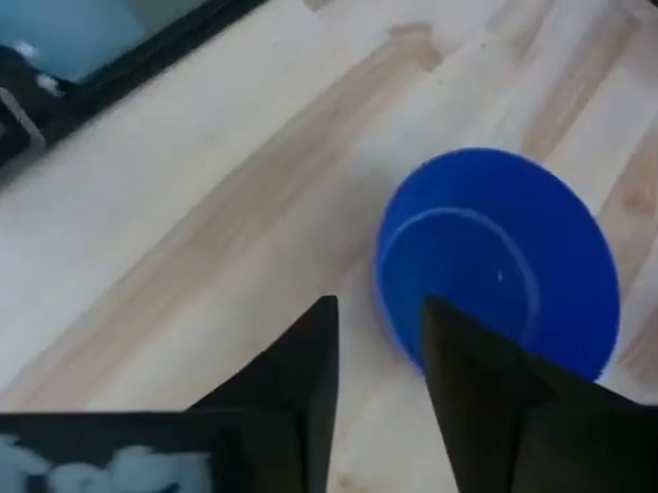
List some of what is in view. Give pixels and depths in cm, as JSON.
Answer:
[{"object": "blue bowl", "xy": [499, 260], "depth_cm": 24.2}]

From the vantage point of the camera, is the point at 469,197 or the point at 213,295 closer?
the point at 213,295

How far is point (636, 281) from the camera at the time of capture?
260 millimetres

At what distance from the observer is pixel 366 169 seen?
242mm

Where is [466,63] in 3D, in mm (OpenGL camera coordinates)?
(89, 118, -281)

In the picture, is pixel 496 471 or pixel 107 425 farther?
pixel 496 471

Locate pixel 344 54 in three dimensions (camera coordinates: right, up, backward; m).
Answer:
(0.010, 0.115, -0.262)

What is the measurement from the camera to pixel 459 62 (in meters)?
0.280

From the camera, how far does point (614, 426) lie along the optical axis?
44 mm

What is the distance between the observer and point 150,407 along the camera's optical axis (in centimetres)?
18.8

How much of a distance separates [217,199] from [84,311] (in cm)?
7.7

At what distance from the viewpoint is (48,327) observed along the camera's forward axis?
188mm

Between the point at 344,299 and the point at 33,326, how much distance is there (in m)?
0.135

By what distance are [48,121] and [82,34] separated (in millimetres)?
68

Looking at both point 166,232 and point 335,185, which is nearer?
point 166,232

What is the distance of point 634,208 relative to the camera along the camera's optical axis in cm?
27.6

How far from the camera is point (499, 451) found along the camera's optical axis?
0.216ft

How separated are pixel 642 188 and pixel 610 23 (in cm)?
13.6
